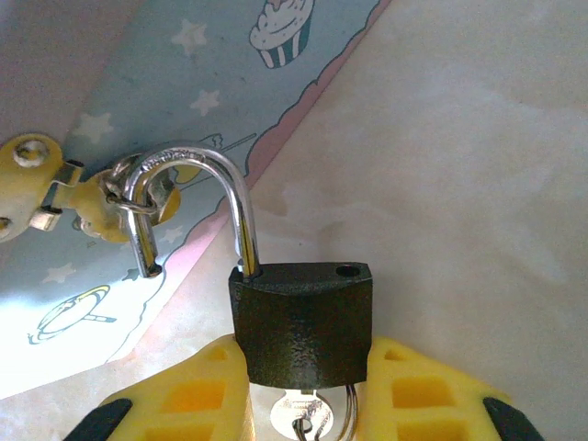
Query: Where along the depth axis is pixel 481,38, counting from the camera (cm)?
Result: 8.5 centimeters
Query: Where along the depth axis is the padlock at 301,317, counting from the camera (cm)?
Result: 7.9 centimeters
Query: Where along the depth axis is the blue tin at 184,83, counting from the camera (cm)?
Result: 7.0 centimeters
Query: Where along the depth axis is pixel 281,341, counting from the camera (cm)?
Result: 8.1 centimeters
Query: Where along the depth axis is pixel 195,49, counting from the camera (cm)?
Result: 6.6 centimeters
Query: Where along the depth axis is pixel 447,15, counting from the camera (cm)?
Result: 8.8 centimeters
